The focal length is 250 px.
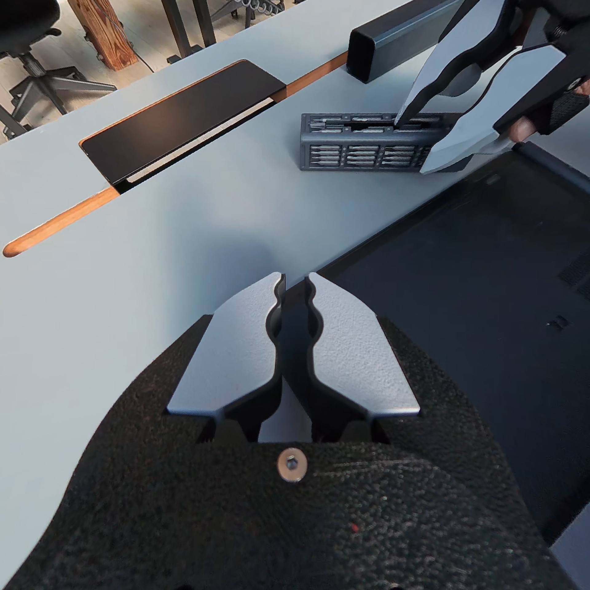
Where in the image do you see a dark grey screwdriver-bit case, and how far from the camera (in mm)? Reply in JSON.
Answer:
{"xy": [360, 150], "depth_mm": 243}

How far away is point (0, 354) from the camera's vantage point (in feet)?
0.660

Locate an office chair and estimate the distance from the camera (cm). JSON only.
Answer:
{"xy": [31, 63], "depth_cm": 123.7}

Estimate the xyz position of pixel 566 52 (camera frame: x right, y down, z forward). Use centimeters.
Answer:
(15.4, -13.8, 14.0)

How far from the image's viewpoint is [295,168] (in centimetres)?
27.2

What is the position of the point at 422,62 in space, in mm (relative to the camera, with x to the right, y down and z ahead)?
(174, -318, 339)

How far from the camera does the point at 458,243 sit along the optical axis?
0.213 meters

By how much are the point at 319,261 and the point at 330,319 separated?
139 mm

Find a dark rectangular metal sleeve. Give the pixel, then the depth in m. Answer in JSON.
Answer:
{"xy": [383, 41], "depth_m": 0.291}

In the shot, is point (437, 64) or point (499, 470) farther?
point (437, 64)

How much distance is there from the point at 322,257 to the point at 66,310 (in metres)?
0.228

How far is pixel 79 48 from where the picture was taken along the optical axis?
186.0 cm

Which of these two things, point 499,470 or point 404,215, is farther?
point 404,215

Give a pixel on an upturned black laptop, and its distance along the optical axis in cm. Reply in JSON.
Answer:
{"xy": [479, 287], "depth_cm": 19.6}

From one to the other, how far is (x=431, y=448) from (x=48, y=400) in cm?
25.7

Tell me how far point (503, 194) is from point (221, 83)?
0.368 metres

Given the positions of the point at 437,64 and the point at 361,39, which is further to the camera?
the point at 361,39

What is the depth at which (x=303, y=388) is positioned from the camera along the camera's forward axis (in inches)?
6.91

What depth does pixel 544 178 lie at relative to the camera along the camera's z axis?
0.780 feet

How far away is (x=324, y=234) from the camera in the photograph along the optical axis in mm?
237

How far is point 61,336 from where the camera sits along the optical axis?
8.09 inches
